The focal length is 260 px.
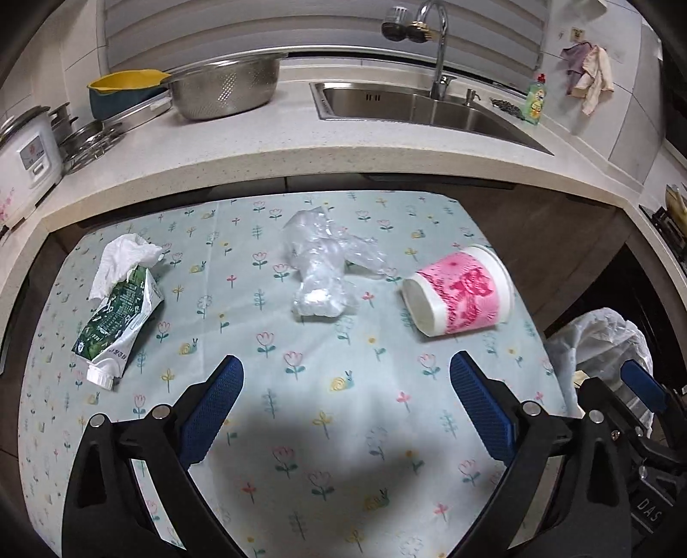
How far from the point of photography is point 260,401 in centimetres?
17.8

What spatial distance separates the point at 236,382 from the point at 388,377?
0.415ft

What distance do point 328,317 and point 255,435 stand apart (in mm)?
117

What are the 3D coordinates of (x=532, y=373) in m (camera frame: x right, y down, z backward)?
(0.178, 0.090, -0.193)

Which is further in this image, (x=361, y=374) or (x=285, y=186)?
(x=285, y=186)

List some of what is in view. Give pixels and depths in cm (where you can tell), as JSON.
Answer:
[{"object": "yellow bowl", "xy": [125, 82]}, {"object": "green-and-white pouch", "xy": [118, 318], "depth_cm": 18.1}, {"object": "pink-and-white paper cup", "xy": [460, 292], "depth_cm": 19.3}, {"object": "counter", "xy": [266, 146], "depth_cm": 30.0}, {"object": "rice cooker", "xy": [26, 155]}, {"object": "crumpled clear plastic bag", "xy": [322, 266]}]

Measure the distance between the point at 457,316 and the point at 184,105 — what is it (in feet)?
1.845

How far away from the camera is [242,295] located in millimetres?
238

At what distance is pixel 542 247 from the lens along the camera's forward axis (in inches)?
22.91

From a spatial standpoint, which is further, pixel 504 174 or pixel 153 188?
pixel 504 174

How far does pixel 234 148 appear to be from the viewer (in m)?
0.298

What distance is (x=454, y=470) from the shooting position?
145 mm

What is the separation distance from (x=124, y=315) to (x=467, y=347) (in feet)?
1.052

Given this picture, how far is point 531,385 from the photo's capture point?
185 millimetres

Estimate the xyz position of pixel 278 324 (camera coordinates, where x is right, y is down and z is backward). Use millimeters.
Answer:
(-57, 39, -221)

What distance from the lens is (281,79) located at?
2.052 feet

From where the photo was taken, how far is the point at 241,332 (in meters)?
0.214

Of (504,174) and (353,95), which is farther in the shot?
(353,95)
